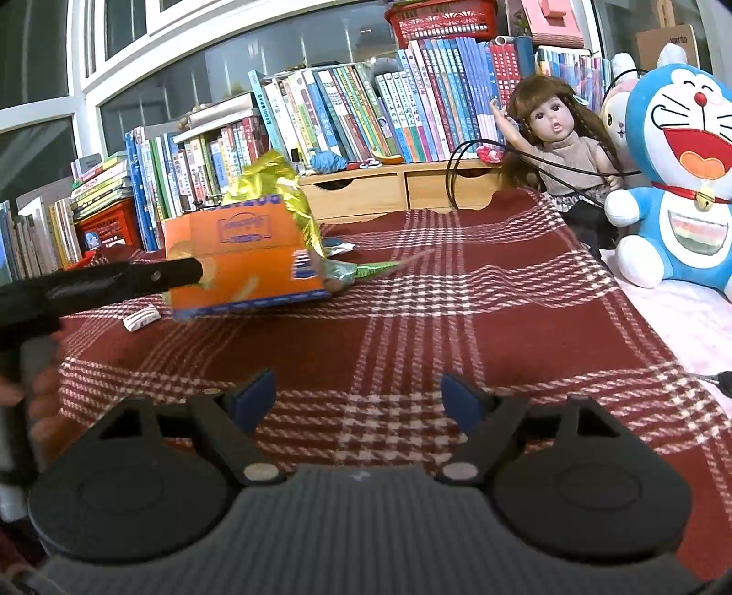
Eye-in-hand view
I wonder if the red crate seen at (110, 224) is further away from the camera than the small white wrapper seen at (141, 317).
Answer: Yes
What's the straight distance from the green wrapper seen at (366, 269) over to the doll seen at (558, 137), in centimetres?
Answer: 32.2 cm
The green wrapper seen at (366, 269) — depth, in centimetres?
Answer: 35.5 cm
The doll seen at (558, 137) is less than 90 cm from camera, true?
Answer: Yes
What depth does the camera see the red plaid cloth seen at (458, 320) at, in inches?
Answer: 10.0 in
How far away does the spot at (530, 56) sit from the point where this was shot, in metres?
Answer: 0.421 m
